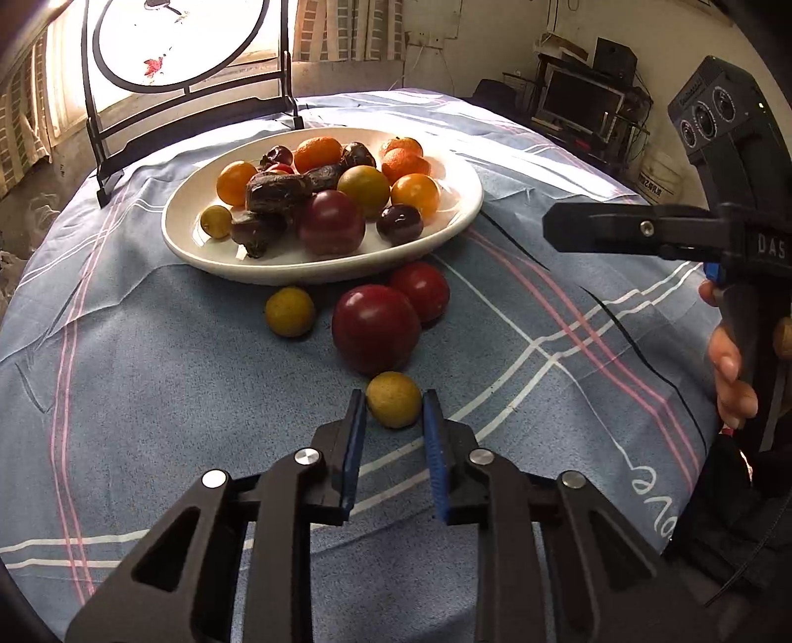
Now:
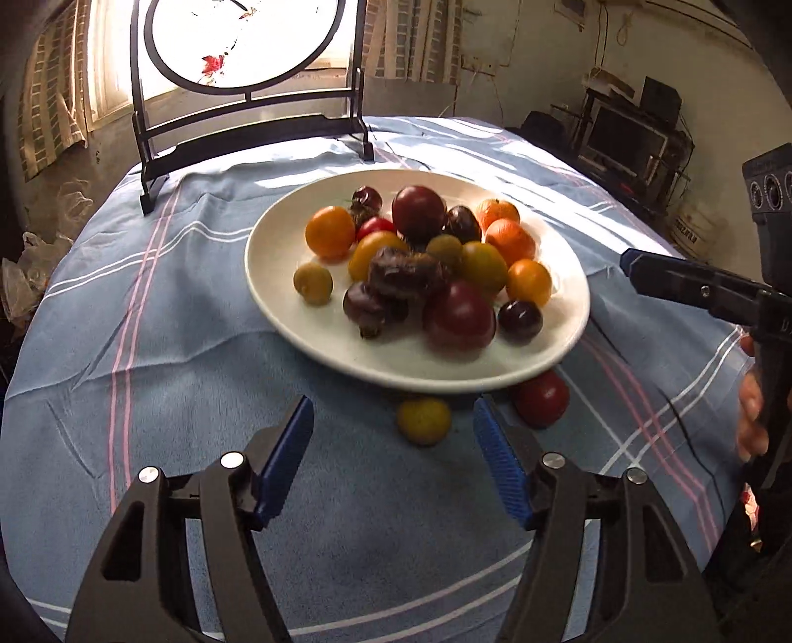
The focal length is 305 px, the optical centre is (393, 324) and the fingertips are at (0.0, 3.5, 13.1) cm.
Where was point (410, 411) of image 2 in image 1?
[270, 301]
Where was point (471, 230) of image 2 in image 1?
[365, 160]
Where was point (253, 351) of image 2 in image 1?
[163, 280]
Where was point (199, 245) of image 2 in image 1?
[138, 216]
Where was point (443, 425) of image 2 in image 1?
[301, 311]
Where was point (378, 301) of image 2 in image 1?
[256, 218]
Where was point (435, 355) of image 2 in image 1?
[313, 257]
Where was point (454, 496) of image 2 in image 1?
[318, 387]
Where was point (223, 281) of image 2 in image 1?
[149, 234]
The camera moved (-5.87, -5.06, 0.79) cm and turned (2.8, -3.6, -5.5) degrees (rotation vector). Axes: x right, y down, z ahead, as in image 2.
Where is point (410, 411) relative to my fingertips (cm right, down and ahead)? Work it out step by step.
Match in image 1: (270, 301)
Lens distortion: small
Corrected for the turn = (270, 301) rotated by (-2.8, 3.6, 5.5) degrees = (294, 306)
Disparity in x = 294 - 410 = -116 px
Pixels from centre = 294 - 393 = -99 px
Depth = (focal length × move right - pixels from centre × move ahead) / disparity = (305 × (-5.87) - (-99) × 0.79) / (-116) = (-1790.35 - (-78.21)) / (-116) = -1712.14 / (-116) = 14.8 cm
Right of the camera = (x - centre x) × depth / focal length = (410 - 393) × 14.8 / 305 = 0.8 cm
Down from the camera = (y - centre y) × depth / focal length = (411 - 324) × 14.8 / 305 = 4.2 cm
From the fingertips = (right, down, depth) - fingertips = (0.8, 4.2, 14.8) - (0.0, 3.5, 13.1) = (0.8, 0.7, 1.7) cm
Between the fingers? maybe
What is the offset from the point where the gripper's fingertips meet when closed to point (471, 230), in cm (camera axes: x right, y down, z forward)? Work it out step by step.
Match in image 1: (365, 160)
Lens distortion: too large to triangulate
Depth ≈ 21.5 cm
Right of the camera ≈ 5.9 cm
Down from the camera ≈ -7.1 cm
From the fingertips = (right, down, depth) - fingertips = (5.9, -7.1, 21.5) - (0.0, 3.5, 13.1) = (5.9, -10.6, 8.4) cm
Between the fingers? no
